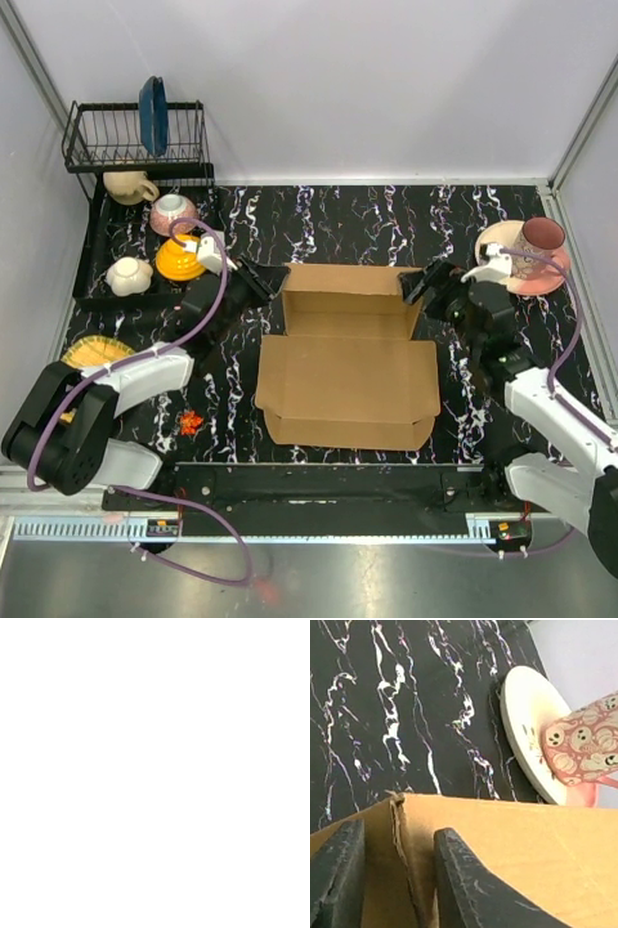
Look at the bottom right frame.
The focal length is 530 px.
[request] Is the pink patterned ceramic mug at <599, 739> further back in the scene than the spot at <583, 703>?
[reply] no
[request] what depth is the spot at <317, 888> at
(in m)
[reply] The spot at <317, 888> sits about 0.094 meters away.
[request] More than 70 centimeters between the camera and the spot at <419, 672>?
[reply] no
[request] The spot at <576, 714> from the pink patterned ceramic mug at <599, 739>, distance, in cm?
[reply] 4.8 centimeters or so.
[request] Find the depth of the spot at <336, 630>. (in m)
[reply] Around 0.446 meters.
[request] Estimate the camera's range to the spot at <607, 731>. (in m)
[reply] Roughly 0.612 meters.
